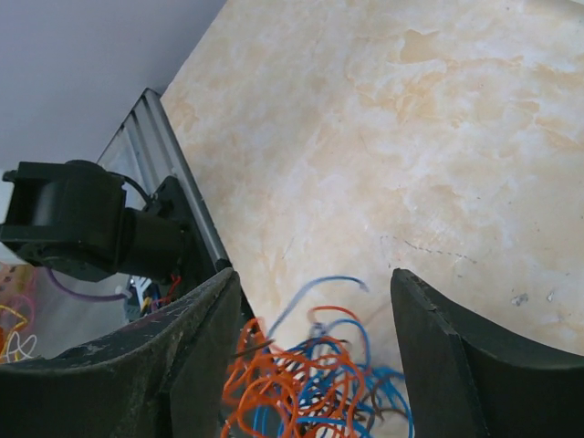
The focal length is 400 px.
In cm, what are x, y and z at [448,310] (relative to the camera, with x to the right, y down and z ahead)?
(4.0, 2.3, 9.7)

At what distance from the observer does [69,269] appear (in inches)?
13.28

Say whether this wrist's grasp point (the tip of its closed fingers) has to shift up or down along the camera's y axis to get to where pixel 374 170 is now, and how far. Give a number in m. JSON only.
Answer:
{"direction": "up", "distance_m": 0.058}

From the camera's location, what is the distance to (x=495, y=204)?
223mm

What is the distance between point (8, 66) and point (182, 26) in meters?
0.223

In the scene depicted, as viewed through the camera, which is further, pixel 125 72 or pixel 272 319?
pixel 125 72

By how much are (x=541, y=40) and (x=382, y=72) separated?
11.5cm

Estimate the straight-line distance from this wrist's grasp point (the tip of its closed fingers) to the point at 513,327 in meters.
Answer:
0.125

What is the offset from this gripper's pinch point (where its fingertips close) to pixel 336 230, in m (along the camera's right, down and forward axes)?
(0.025, -0.013, 0.151)

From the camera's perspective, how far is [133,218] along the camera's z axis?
0.374 meters

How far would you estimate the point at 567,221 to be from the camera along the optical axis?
0.640ft

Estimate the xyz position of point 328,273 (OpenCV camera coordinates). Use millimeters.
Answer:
(28, 41, 293)

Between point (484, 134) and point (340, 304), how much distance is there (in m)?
0.148

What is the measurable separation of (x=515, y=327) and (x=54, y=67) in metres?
0.617

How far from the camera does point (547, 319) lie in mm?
189

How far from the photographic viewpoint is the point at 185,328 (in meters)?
0.092

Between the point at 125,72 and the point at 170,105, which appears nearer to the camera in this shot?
the point at 170,105

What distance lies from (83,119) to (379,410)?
1.918 ft

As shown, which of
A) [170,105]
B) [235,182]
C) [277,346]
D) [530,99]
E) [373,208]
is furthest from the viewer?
[170,105]

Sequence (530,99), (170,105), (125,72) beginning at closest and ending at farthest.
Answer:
1. (530,99)
2. (170,105)
3. (125,72)

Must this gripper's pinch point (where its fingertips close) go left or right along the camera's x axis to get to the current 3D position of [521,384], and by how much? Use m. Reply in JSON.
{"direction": "right", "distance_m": 0.023}

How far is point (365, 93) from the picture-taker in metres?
0.318

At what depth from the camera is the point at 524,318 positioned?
19.7 centimetres

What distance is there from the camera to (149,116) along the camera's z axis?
1.917ft

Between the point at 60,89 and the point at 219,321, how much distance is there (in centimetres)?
58.0

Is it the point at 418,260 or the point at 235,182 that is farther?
the point at 235,182

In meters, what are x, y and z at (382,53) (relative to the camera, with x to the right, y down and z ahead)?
(0.075, -0.135, 0.317)
